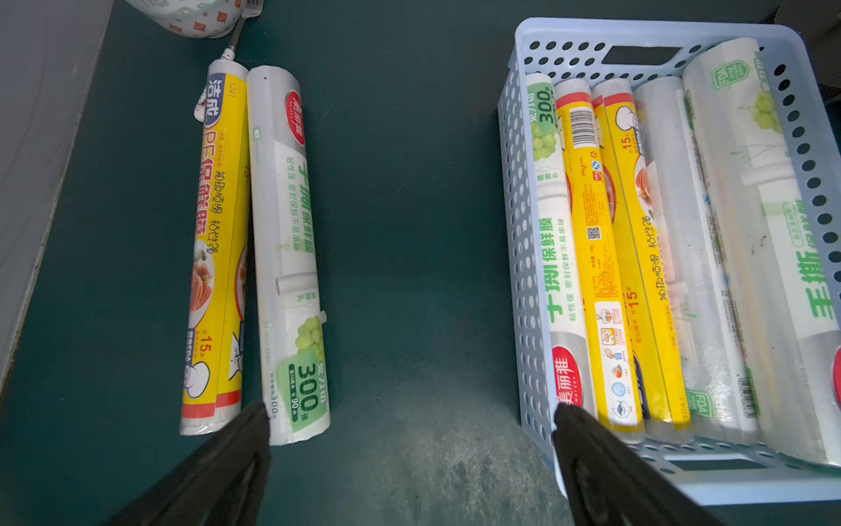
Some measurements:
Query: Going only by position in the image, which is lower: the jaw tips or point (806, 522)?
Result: point (806, 522)
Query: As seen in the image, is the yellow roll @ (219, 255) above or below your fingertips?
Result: above
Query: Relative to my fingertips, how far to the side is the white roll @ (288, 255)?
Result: left: 10.2 cm
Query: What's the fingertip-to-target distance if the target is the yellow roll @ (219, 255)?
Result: approx. 22.6 cm
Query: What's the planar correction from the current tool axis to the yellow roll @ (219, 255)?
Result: left: 16.3 cm and down: 2.3 cm
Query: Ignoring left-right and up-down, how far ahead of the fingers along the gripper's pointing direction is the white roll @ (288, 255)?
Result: approx. 14.8 cm
